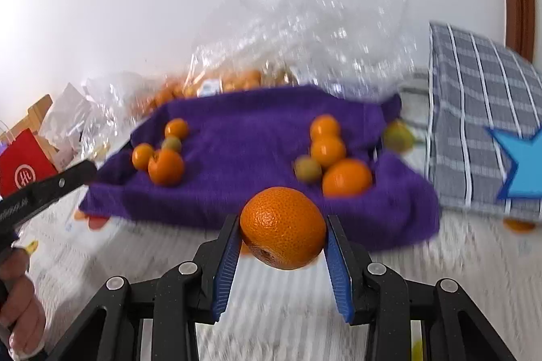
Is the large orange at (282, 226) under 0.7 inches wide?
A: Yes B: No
B
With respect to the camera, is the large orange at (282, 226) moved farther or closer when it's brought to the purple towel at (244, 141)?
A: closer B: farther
B
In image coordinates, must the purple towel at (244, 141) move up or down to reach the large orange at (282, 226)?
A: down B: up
A
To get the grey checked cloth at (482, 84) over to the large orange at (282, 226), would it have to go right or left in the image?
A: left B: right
A
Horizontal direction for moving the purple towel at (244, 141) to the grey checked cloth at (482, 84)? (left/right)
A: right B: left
A
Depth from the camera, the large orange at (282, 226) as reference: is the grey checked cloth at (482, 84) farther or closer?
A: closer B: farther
B
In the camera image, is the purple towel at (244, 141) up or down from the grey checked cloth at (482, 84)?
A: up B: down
B
